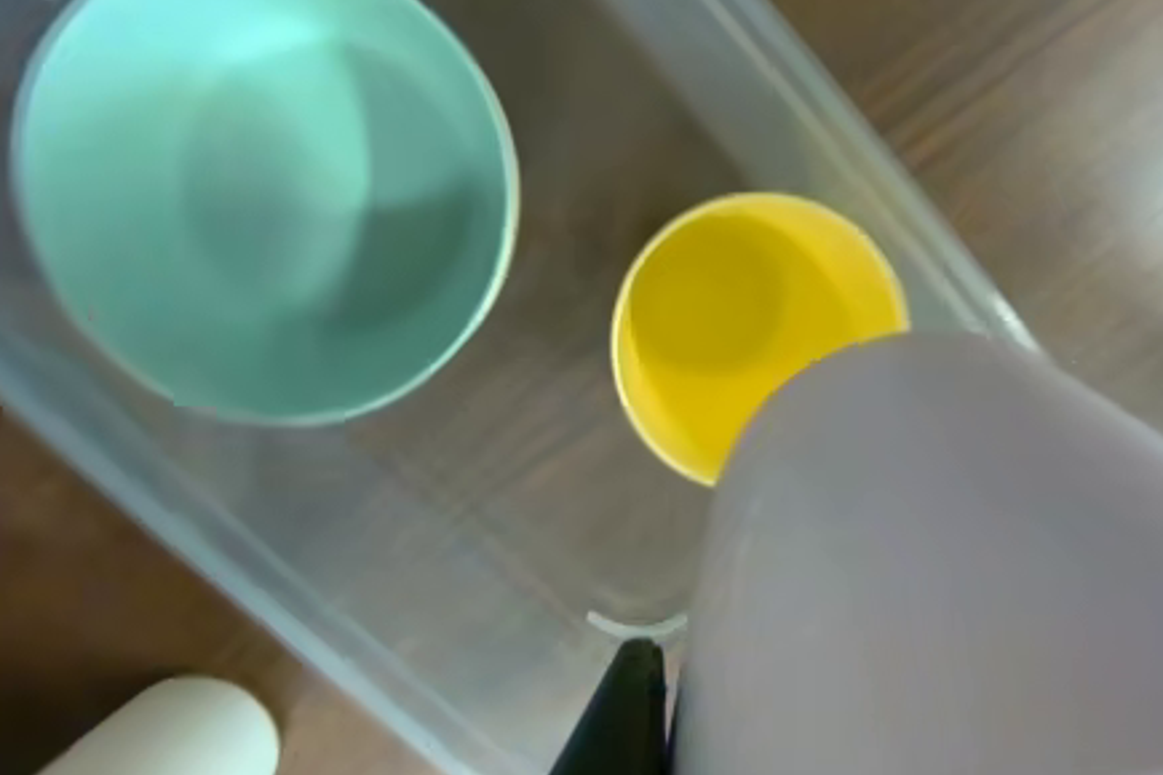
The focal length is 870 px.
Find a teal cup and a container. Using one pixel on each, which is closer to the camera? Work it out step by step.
Teal cup: at (268, 191), depth ≈ 26.1 cm
Container: at (415, 535), depth ≈ 31.4 cm
Compare the depths: 26.1 < 31.4
Answer: teal cup
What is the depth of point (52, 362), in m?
0.291
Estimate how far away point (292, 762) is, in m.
0.330
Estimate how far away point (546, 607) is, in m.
0.325
